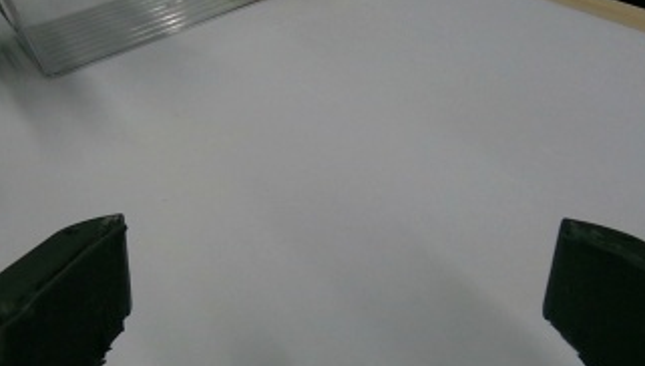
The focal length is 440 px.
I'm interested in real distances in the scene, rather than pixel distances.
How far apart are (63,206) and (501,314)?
0.23m

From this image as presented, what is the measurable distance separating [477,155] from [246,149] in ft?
0.44

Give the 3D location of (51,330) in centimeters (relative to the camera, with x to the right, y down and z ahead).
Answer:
(-4.1, 2.2, 6.1)

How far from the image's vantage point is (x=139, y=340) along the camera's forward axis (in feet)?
0.58

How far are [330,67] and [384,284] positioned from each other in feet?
0.59

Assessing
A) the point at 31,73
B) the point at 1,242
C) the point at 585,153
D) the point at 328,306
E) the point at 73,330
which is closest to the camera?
the point at 73,330

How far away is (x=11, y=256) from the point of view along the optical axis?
0.20 metres

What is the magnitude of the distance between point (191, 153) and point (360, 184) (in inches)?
4.01

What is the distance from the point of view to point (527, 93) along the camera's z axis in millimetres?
299

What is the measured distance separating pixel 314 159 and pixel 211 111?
0.08m

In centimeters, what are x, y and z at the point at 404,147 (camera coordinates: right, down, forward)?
(4.8, -2.1, 26.2)

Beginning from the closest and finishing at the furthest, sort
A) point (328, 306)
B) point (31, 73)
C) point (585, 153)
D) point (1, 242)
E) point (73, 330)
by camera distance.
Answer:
point (73, 330) → point (328, 306) → point (1, 242) → point (585, 153) → point (31, 73)

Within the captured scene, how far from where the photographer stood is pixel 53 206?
0.23 m

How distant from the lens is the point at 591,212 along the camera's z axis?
0.23 meters

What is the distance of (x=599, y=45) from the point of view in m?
0.34

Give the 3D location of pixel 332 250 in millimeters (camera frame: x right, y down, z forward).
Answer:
(4, 33, 211)

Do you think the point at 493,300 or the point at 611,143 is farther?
the point at 611,143

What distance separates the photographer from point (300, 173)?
246 mm

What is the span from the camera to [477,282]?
200 mm

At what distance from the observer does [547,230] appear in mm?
221

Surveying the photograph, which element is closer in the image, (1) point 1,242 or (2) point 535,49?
(1) point 1,242

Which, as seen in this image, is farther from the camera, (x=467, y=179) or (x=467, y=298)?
(x=467, y=179)

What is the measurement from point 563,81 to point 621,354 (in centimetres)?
27.7
